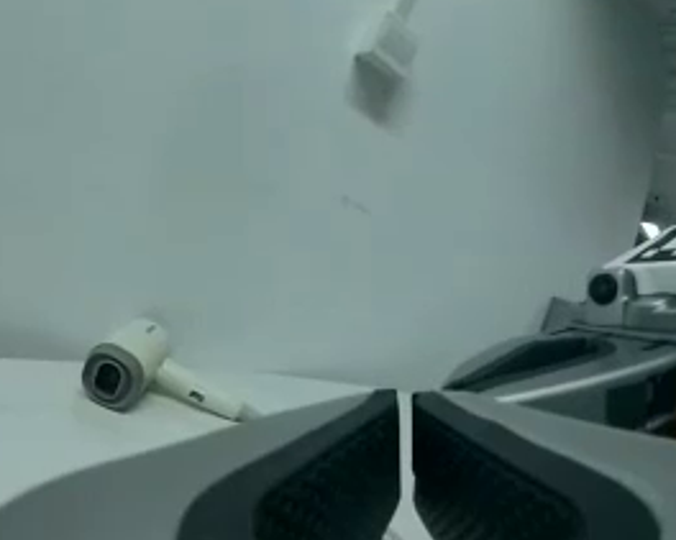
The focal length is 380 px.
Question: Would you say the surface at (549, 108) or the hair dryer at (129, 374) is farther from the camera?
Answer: The surface at (549, 108).

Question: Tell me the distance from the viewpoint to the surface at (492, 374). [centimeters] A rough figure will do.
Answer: 17 centimeters.

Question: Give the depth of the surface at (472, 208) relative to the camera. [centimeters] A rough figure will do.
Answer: 82 centimeters.

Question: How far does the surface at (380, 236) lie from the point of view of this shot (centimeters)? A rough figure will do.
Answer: 69 centimeters.

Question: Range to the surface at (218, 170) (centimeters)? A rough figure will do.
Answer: 51 centimeters.

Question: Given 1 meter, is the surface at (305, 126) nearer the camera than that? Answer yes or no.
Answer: Yes.

